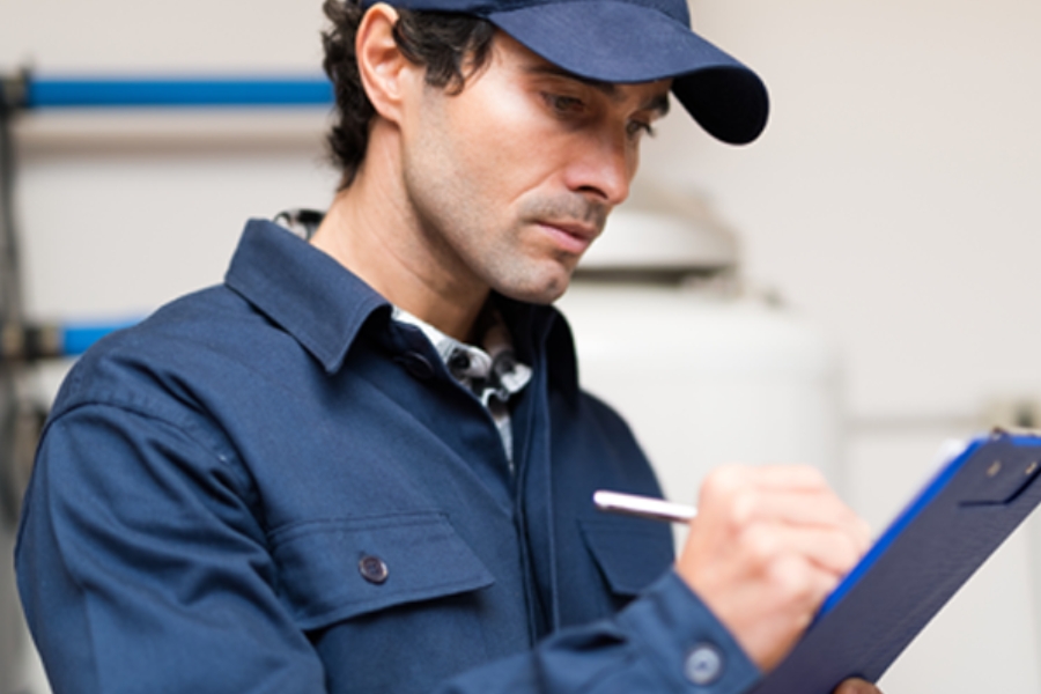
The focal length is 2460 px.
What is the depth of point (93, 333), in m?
1.742
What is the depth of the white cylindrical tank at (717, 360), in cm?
174.5
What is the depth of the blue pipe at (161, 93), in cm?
178.3
